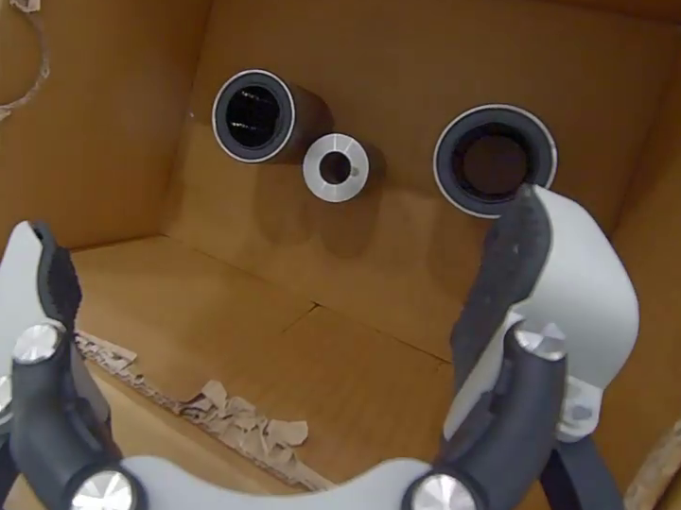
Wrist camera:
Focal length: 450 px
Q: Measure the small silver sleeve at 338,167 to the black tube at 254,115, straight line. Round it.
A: It's about 6 centimetres.
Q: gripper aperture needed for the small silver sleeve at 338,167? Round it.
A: Maybe 4 centimetres.
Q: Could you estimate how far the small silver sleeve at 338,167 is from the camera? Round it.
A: The small silver sleeve at 338,167 sits about 26 centimetres away.
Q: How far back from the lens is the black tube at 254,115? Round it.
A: 27 centimetres.
